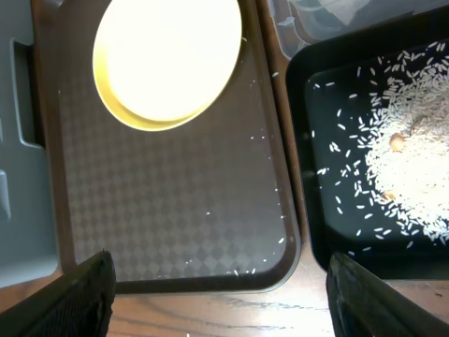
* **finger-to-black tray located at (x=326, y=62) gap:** 22.9 cm
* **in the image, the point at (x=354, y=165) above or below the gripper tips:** above
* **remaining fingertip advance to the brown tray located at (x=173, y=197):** 21.4 cm
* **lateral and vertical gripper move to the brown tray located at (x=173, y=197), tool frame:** 4.8 cm left and 9.6 cm down
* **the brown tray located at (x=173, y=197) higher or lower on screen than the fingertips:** higher
